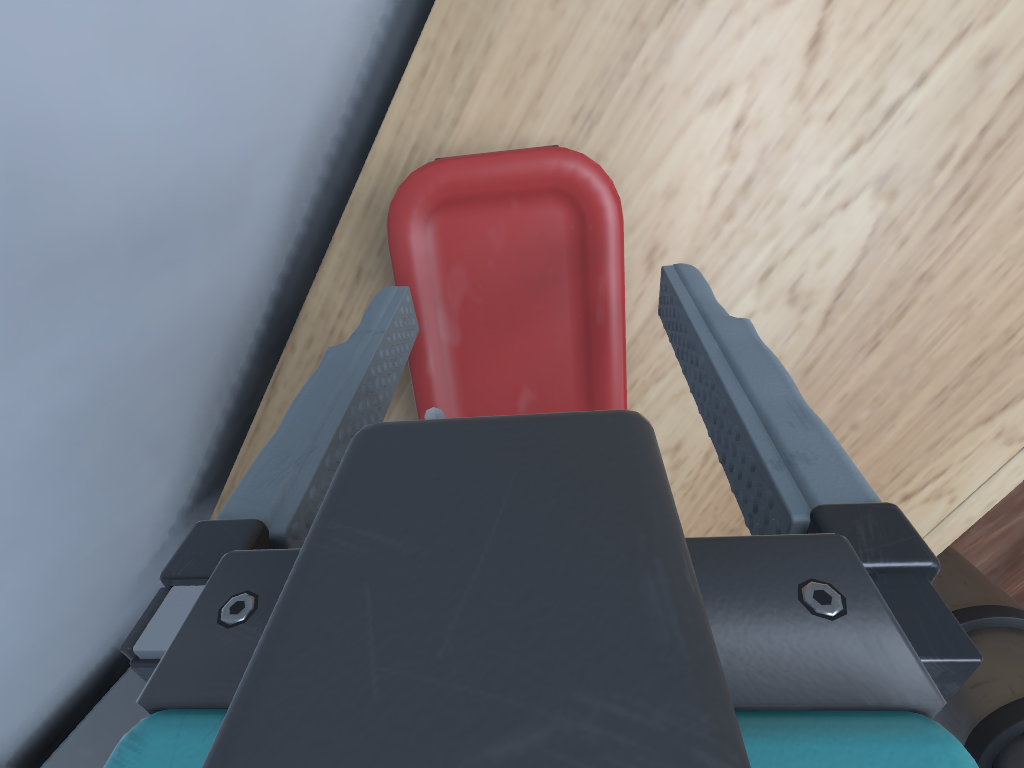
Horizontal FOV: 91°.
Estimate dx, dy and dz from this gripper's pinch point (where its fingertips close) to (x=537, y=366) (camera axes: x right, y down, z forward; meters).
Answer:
(0.004, 0.020, 0.061)

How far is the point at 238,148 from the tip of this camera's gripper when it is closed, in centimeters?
12.8

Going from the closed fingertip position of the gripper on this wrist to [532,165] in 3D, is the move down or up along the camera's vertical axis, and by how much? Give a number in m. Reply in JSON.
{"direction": "up", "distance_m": 0.057}

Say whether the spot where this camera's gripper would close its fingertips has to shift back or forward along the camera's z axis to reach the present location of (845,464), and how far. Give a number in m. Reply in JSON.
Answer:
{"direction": "back", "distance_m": 0.083}

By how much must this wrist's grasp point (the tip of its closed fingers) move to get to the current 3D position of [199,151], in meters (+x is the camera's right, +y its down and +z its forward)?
(-0.114, -0.051, 0.005)

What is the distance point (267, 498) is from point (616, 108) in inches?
9.43

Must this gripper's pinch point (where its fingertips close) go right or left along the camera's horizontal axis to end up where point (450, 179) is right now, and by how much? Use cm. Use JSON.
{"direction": "left", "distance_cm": 3.2}

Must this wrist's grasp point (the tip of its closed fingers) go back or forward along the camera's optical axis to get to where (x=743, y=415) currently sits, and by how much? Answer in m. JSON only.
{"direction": "back", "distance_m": 0.070}

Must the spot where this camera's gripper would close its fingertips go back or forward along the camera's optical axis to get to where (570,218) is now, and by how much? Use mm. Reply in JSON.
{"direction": "forward", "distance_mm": 38}

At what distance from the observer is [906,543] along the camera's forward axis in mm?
69

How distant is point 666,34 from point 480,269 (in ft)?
0.472

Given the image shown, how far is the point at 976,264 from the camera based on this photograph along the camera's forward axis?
25.9cm

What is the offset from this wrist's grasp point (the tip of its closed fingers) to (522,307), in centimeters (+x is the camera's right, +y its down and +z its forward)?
(-0.3, -0.5, 5.2)

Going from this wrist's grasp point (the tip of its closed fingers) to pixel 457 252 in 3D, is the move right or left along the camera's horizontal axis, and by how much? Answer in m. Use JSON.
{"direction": "left", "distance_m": 0.030}

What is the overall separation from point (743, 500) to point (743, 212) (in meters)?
0.211

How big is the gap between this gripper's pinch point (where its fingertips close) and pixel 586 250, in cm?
5.4

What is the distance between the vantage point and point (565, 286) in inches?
8.42

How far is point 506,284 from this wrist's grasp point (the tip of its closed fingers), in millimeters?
52

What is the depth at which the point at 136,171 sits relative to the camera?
0.150m

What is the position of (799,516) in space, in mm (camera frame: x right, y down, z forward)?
(44, 20, 76)
